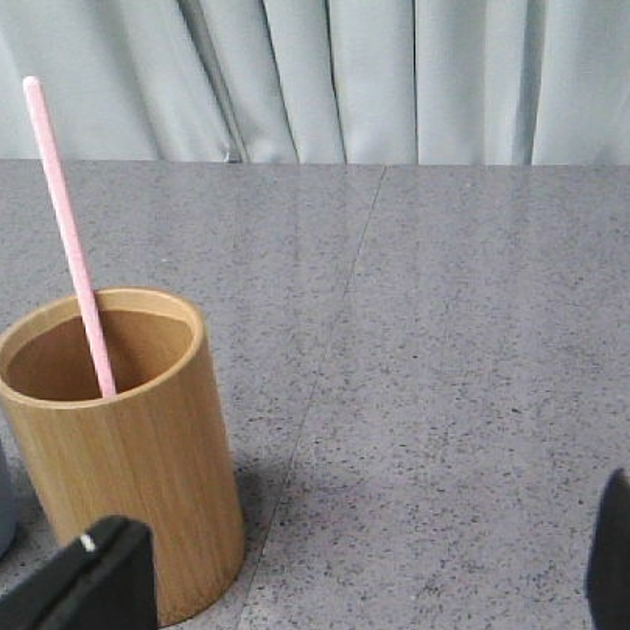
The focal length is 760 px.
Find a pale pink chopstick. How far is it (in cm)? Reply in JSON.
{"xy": [33, 86], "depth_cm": 31.1}
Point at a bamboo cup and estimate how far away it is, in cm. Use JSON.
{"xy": [140, 455], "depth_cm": 28.6}
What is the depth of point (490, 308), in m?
0.54
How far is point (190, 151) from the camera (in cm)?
78.7
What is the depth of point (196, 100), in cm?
73.9
